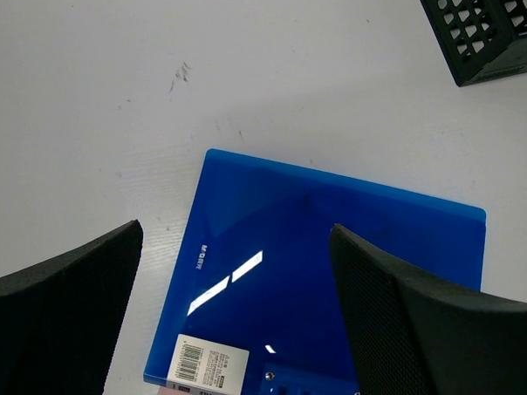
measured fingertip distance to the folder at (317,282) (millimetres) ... 228
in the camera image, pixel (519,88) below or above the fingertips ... above
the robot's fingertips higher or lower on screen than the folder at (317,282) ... higher
